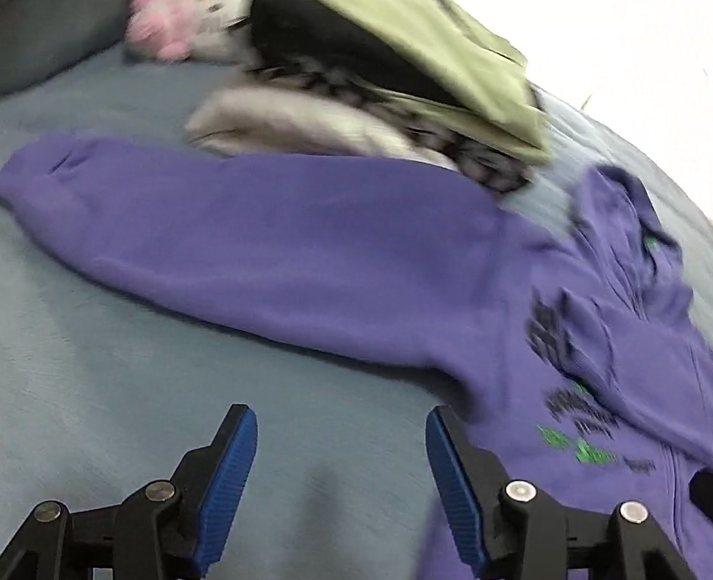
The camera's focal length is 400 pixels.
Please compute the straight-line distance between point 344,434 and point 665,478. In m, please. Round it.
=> 0.30 m.
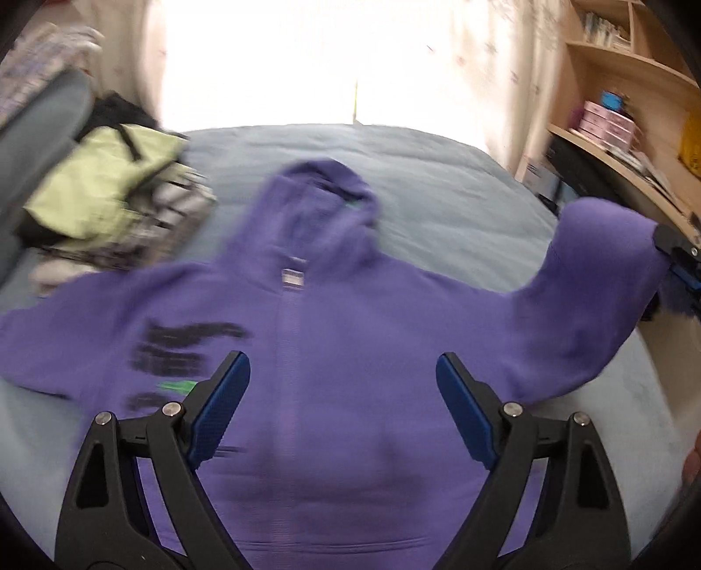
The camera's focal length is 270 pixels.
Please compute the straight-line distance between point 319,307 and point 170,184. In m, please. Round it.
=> 0.31 m.
